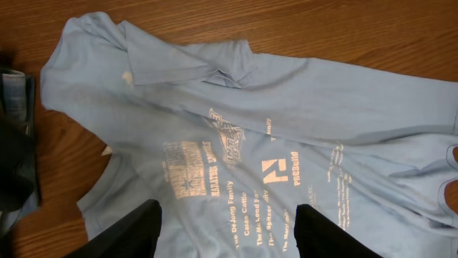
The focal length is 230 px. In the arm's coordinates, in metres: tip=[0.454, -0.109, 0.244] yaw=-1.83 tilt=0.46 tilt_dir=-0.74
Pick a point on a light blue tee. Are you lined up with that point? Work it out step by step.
Light blue tee: at (247, 133)
Where the gripper would land: (190, 143)
Gap right in the picture ≈ 0.085 m
Gap up in the picture ≈ 0.013 m
Picture right, in the arm's axes = (cos(yaw), sin(yaw)) = (cos(-1.83), sin(-1.83)) = (-0.256, -0.967)
Picture up, in the arm's axes = (-sin(yaw), cos(yaw)) = (0.967, -0.256)
Move = gap right × picture right + gap up × picture up = 0.085 × (-0.256, -0.967) + 0.013 × (0.967, -0.256) = (-0.009, -0.086) m
New position = tip + move = (0.454, -0.109) + (-0.009, -0.086) = (0.445, -0.195) m
Distance to move = √((-0.009)² + (-0.086)²) = 0.086 m
Lined up (within 0.02 m)? 0.086 ≥ 0.02, so no
